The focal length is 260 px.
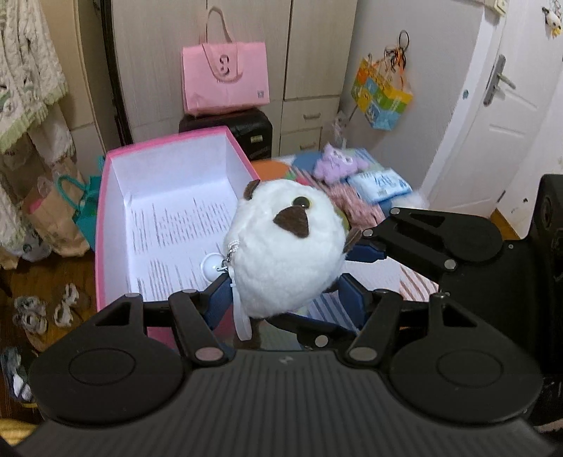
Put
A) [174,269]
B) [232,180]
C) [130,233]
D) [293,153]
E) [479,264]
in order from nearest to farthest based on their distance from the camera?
[479,264] → [174,269] → [130,233] → [232,180] → [293,153]

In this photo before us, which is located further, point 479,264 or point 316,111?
point 316,111

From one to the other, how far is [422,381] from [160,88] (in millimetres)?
1083

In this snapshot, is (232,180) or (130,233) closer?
(130,233)

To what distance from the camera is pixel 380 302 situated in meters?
0.089

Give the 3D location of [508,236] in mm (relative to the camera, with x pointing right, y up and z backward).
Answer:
(1536, -134, -1305)

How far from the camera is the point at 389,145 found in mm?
1056

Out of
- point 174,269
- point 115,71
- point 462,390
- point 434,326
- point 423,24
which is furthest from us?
point 115,71

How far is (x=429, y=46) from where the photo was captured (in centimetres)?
68.7

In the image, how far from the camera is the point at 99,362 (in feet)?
0.156

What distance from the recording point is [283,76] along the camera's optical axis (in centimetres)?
105.1

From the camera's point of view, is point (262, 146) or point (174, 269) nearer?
point (174, 269)

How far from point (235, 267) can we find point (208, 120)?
881 mm

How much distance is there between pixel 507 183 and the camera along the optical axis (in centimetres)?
119.6

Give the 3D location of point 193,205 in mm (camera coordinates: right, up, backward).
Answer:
(-152, 18, -418)

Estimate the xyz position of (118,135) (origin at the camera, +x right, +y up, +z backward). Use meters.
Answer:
(-0.829, 0.405, -1.076)

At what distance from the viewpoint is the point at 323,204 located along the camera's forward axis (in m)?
0.140

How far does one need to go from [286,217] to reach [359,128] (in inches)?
48.98

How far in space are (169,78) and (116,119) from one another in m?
0.400

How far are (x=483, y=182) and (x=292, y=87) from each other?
1.101 meters

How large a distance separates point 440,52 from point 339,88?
633 mm

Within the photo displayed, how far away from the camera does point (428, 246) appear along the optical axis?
148mm

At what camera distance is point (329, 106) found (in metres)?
1.290
